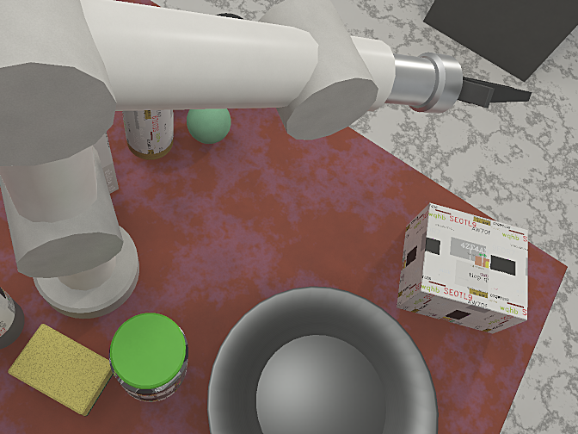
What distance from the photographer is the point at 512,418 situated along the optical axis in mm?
1596

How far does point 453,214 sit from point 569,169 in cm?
162.1

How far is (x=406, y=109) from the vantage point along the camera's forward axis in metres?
2.00

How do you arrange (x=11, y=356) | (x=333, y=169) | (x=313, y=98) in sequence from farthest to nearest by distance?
(x=333, y=169)
(x=11, y=356)
(x=313, y=98)

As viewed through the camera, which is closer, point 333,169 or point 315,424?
point 315,424

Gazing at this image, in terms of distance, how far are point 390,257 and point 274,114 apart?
0.857 ft

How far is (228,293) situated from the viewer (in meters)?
0.64

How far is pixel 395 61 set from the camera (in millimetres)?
511

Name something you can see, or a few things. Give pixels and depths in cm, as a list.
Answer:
- ball (208, 124): 67.6 cm
- sponge (63, 369): 54.0 cm
- box (464, 269): 63.3 cm

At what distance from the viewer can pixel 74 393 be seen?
53.3 centimetres

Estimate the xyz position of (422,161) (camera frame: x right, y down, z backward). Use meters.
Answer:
(0.479, -0.199, -1.920)

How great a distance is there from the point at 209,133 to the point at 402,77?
10.73 inches

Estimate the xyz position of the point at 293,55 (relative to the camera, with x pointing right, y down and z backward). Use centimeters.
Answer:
(0.4, -12.8, -41.9)

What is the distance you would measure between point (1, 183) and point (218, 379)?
0.997ft

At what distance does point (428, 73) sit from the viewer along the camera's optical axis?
0.53 metres

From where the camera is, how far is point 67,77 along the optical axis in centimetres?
25.5

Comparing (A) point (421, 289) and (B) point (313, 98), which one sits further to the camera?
(A) point (421, 289)

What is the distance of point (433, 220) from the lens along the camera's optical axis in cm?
65.4
